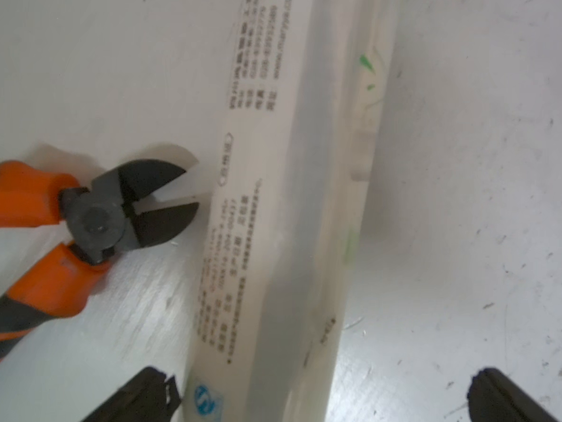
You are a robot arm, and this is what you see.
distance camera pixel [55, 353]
Roughly 0.130 metres
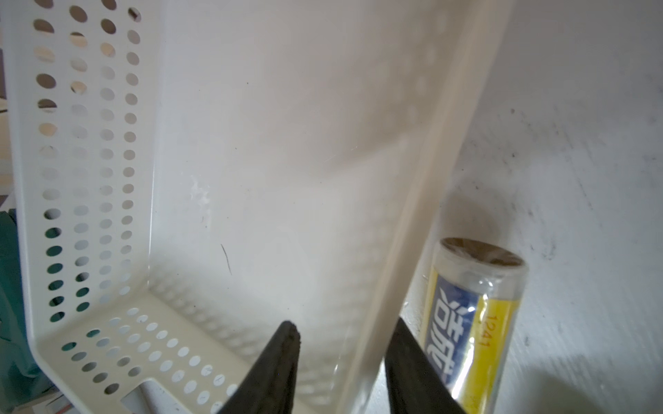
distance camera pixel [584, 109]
Roughly 0.110 metres
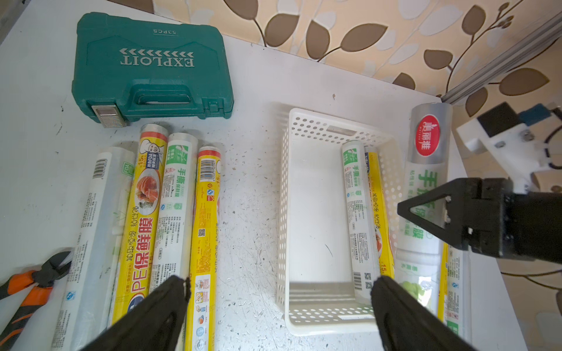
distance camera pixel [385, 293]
Roughly 0.086 metres
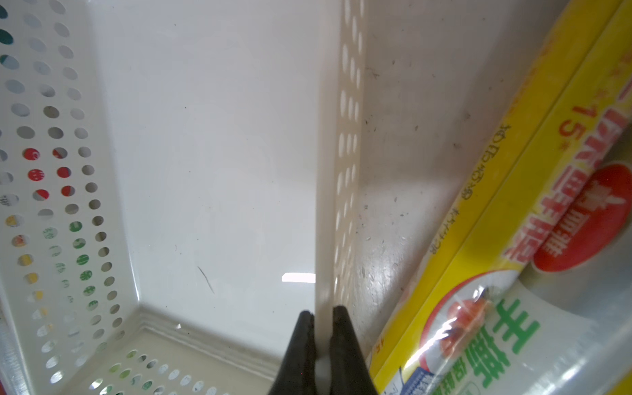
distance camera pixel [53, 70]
Roughly 0.160 metres
